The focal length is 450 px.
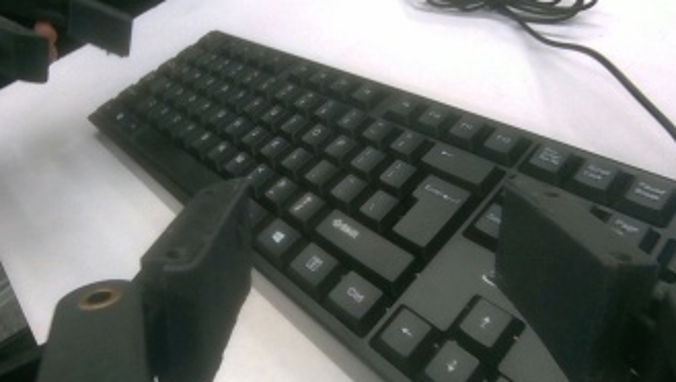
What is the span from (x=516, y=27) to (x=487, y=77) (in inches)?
2.31

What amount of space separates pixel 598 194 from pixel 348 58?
20.9cm

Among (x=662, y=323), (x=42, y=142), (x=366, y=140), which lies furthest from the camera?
(x=42, y=142)

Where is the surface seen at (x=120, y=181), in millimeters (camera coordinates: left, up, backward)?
(143, 6, -292)

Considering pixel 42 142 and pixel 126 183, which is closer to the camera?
pixel 126 183

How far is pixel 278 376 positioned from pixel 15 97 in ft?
1.37

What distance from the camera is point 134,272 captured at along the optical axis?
234 mm

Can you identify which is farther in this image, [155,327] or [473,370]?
[473,370]

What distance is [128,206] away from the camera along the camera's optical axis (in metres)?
0.27

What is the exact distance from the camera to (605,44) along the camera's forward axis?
0.27 metres

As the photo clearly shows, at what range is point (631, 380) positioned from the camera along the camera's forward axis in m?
0.07

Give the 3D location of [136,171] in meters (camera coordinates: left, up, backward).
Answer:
(0.134, 0.013, -0.295)

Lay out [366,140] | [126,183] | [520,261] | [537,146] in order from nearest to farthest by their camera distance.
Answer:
[520,261], [537,146], [366,140], [126,183]

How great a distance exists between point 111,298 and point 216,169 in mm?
191

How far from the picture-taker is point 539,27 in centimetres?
29.9

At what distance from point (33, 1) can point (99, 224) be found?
13.5 cm

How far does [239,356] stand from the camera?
0.19 meters

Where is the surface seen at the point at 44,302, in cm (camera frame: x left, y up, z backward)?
(15.5, -5.9, -23.5)

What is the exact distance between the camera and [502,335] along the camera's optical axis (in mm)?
148

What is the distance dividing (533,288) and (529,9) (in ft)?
0.90

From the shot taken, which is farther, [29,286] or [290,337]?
[29,286]

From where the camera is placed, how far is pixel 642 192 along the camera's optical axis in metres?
0.17

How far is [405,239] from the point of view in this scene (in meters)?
0.18
